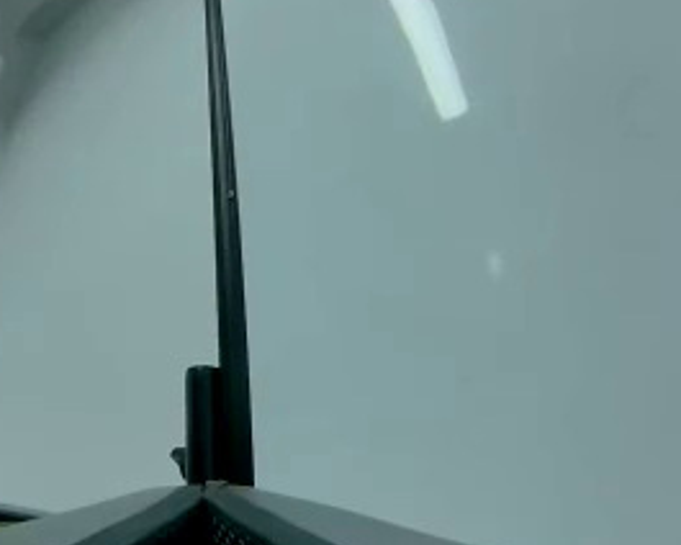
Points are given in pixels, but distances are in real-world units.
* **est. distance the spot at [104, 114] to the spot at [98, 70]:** 11.4 inches.
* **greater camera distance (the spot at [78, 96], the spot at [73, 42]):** The spot at [73, 42].
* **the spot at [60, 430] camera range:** 24.6 inches.
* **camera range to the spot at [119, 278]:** 27.2 inches.
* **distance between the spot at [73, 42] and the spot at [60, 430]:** 64.2 inches.
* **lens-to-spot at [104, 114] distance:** 36.5 inches.
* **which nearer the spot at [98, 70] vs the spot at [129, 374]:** The spot at [129, 374].
